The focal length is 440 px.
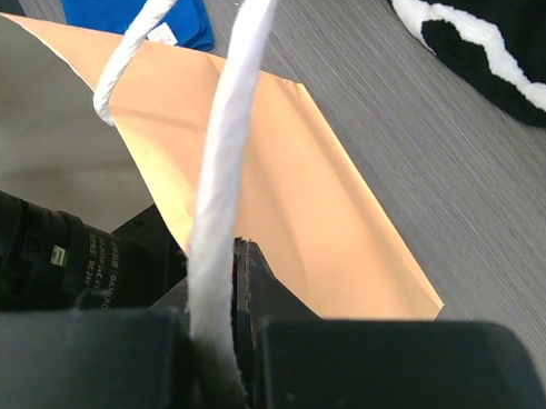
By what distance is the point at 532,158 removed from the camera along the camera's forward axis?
0.438 m

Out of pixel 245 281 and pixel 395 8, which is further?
pixel 395 8

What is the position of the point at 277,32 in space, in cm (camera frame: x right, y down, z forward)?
(0.4, -18.9, 47.7)

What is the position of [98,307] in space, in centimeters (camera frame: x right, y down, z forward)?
(-6.6, 3.9, 15.9)

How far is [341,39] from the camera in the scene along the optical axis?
18.64 inches

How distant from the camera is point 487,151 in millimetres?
441

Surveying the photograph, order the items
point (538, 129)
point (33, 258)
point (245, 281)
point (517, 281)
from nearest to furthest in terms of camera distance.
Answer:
point (245, 281), point (33, 258), point (517, 281), point (538, 129)

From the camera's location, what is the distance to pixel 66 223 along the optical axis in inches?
6.37

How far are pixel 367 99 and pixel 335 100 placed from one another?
0.108 feet

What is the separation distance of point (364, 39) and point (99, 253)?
1.318 feet

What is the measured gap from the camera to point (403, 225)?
16.75 inches

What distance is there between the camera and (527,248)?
418mm

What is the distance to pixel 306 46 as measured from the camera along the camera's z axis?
1.551ft

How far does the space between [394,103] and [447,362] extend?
1.479ft

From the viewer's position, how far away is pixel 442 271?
16.28 inches

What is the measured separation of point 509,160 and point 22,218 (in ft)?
1.426

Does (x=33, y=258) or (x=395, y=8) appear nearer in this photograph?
(x=33, y=258)

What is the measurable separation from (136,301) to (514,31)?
414 mm

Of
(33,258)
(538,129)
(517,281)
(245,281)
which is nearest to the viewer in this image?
(245,281)

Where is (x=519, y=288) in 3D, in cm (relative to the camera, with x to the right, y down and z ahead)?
(22.4, 7.6, 41.0)

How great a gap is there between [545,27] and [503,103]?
0.256 ft

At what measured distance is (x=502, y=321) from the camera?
1.323 ft

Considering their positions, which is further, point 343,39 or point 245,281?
point 343,39
